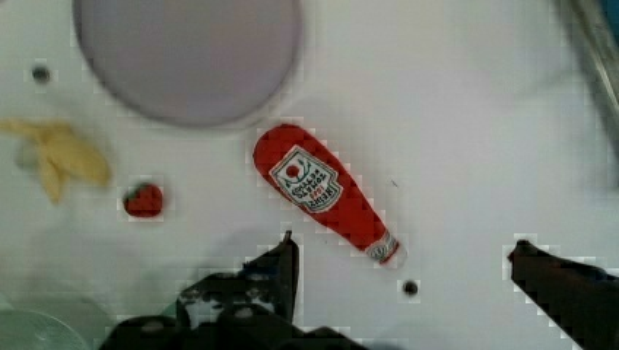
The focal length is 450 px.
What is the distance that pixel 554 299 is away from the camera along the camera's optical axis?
0.465 ft

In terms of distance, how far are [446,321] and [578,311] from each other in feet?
1.319

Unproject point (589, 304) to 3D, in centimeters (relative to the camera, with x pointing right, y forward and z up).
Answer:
(7.6, 12.5, -3.7)

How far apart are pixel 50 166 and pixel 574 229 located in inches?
23.24

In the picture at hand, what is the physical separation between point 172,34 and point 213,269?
0.854 feet

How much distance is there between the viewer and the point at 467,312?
0.505m

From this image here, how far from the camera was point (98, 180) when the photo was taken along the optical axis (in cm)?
49.7

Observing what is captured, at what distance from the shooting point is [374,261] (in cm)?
51.0

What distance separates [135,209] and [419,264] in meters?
0.327

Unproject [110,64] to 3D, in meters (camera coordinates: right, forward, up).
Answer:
(-0.220, 0.482, 0.112)

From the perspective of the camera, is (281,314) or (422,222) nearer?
(281,314)

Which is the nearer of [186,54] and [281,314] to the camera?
[281,314]

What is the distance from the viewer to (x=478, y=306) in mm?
506

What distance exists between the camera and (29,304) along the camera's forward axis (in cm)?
50.8

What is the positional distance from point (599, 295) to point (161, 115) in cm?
44.7

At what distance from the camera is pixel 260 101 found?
500mm

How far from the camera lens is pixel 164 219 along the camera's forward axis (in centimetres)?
51.4

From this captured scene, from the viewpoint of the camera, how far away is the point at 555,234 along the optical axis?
0.518 m

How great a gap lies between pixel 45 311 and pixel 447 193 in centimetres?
47.4

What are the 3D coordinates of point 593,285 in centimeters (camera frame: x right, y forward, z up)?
(7.6, 12.4, -3.2)
